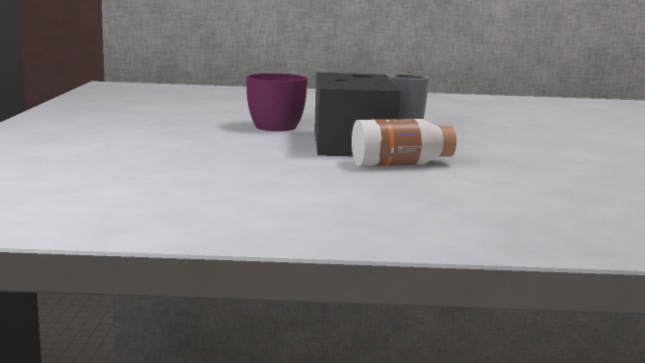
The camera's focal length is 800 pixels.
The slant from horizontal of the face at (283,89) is 89°.
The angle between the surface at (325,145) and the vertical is 0°.
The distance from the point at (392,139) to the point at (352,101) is 68 millimetres.
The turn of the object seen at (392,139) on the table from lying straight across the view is 14°.
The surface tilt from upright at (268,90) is 1°.
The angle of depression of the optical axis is 15°.
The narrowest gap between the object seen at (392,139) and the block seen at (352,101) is 6 millimetres.
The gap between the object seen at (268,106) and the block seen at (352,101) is 12 millimetres.
